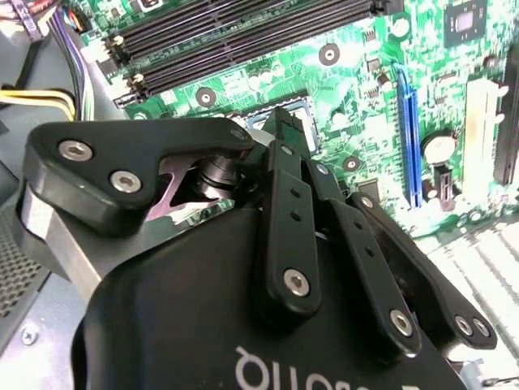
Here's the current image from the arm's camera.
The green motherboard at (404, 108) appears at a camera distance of 18.8 centimeters.
